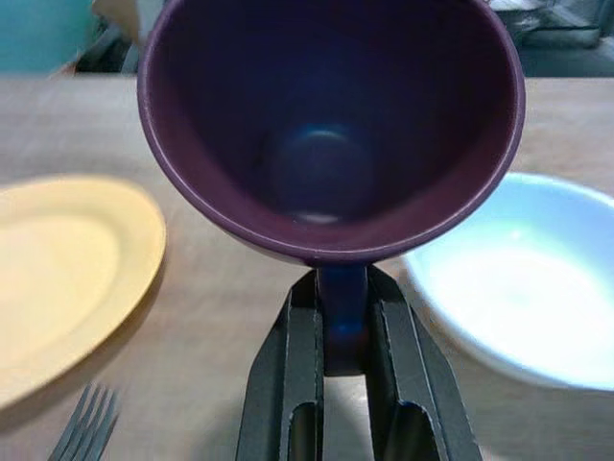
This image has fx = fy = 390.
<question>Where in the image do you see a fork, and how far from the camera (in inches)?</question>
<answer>(x=85, y=424), 7 inches</answer>
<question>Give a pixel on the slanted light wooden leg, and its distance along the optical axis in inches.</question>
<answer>This image doesn't seem to have a slanted light wooden leg in it.</answer>
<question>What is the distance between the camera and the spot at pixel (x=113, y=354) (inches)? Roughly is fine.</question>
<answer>8 inches</answer>
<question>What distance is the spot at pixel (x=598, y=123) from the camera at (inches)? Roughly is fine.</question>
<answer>16 inches</answer>
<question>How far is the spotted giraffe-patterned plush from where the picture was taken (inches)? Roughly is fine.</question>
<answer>I can't see the spotted giraffe-patterned plush here.</answer>
